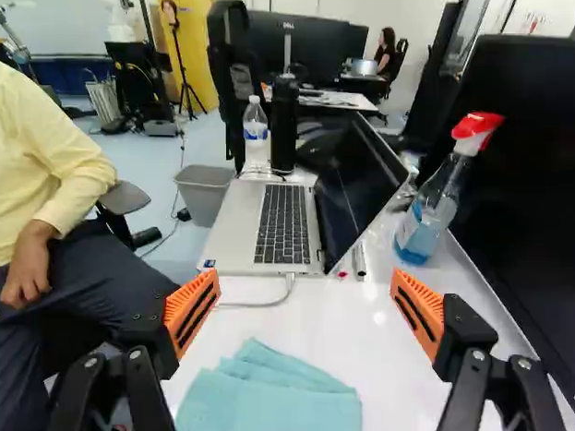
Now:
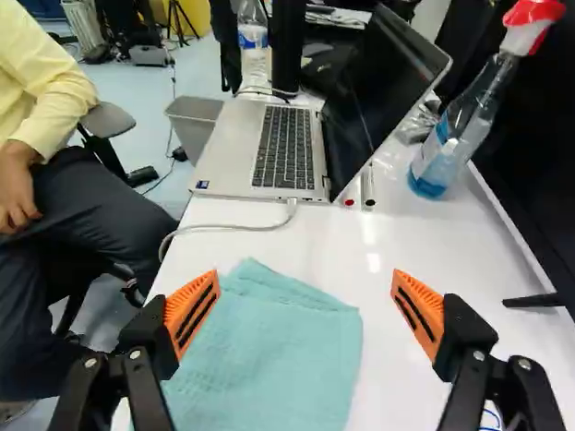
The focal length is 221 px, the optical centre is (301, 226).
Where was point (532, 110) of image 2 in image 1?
[490, 192]
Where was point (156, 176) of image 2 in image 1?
[159, 236]
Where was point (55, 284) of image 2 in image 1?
[54, 358]
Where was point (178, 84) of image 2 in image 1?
[186, 152]
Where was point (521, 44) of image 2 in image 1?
[469, 148]
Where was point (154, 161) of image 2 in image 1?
[159, 222]
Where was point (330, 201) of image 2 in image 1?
[325, 274]
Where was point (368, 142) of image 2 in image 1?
[355, 226]
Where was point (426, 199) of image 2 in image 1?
[412, 267]
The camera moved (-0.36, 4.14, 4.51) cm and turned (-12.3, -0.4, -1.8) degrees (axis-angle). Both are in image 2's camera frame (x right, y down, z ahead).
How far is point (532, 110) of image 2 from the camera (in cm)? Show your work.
Match in image 1: (490, 192)
Lens distortion: too large to triangulate
Depth ≈ 30.2 cm
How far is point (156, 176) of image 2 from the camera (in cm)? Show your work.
Match in image 1: (159, 236)
Lens distortion: small
Corrected for the turn = (159, 236) rotated by (12.3, 0.4, 1.8) degrees = (159, 184)
Shift in y = 184 - 176 = 8 px, too small to triangulate
Depth ≈ 138.5 cm
